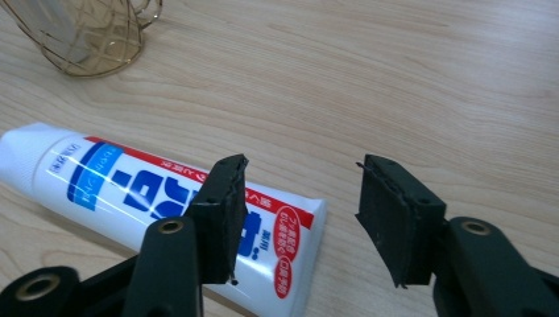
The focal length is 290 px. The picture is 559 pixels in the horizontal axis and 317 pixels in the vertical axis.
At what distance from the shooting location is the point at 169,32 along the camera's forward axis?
0.802ft

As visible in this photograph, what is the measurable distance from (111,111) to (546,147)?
27.7cm

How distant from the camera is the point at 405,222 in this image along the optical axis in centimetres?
7.0

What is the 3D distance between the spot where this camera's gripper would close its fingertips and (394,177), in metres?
0.039

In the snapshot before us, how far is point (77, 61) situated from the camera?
199 millimetres

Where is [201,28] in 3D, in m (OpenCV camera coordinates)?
(-0.067, -0.112, 0.247)

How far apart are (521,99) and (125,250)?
26.0cm

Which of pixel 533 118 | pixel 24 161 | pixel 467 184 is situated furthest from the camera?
pixel 533 118

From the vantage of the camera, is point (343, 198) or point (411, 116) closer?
point (343, 198)

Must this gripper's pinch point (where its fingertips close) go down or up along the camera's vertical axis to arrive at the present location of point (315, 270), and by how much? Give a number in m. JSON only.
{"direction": "down", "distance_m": 0.046}

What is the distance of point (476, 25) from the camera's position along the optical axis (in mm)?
243

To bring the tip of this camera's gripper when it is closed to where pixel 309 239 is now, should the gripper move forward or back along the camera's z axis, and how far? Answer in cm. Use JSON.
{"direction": "forward", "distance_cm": 1.9}

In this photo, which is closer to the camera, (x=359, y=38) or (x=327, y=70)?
(x=327, y=70)

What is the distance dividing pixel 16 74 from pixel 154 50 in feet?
0.339

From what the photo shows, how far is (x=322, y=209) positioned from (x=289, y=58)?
0.131m

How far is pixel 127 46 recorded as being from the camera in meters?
0.213

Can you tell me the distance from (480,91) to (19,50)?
14.10 inches

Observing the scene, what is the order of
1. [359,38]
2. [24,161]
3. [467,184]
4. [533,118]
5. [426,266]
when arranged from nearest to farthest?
[426,266]
[24,161]
[467,184]
[533,118]
[359,38]

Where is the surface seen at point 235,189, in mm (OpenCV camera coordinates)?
(-13, 9, 83)

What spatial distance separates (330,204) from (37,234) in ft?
0.501

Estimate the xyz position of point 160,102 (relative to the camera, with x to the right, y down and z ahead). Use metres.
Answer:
(-0.082, -0.039, 0.198)

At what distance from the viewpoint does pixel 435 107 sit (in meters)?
0.190

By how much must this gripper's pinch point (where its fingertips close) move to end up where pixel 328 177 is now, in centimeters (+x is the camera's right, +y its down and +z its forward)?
(1.9, 0.4, 5.0)

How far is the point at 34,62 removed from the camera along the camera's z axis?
0.738 ft

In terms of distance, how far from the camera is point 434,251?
0.070 metres

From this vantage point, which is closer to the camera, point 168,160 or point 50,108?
point 168,160

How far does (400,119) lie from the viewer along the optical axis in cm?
18.5
